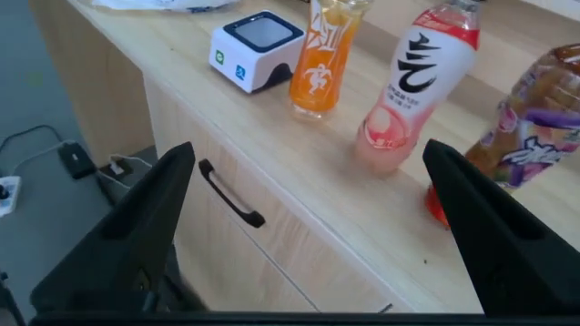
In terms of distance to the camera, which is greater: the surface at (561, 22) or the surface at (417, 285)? the surface at (561, 22)
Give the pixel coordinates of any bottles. (409, 91)
